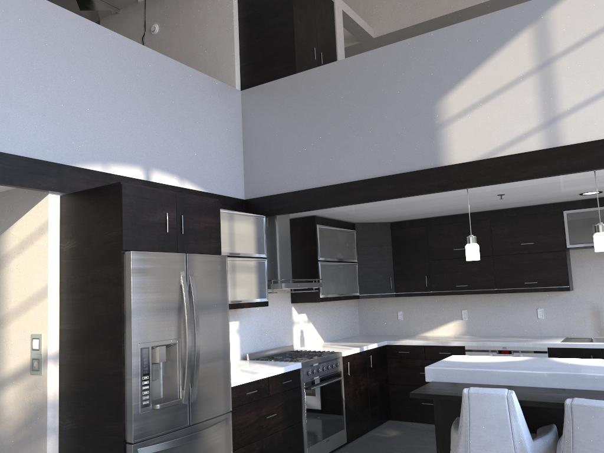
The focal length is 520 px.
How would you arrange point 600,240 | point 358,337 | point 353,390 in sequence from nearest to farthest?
point 600,240, point 353,390, point 358,337

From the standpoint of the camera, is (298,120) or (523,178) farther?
(298,120)

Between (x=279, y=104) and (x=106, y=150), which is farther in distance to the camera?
(x=279, y=104)

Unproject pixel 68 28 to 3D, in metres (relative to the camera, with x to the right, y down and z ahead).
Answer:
(-1.61, -1.43, 3.61)

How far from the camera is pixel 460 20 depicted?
6242 millimetres

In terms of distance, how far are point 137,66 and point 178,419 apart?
8.71 feet

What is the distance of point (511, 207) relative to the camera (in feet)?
18.6

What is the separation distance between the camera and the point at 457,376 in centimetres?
330

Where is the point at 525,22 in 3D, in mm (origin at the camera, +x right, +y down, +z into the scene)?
(1617, -1535, 3778)

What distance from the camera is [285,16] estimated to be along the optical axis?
5021 millimetres

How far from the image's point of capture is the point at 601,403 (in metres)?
2.31

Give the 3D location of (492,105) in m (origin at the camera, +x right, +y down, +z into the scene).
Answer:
(1.41, -0.96, 3.86)

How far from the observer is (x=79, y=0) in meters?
6.01

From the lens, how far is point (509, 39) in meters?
3.83

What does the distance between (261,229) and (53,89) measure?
199cm

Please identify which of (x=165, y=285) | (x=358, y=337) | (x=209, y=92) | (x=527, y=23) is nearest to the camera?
(x=165, y=285)

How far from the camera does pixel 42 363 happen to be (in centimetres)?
330

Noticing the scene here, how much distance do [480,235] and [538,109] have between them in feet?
7.56

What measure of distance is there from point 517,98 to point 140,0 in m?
4.48

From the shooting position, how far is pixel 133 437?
2.94 metres

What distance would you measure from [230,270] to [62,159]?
152 cm

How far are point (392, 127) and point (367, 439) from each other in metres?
3.05

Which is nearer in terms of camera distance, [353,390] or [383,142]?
[383,142]
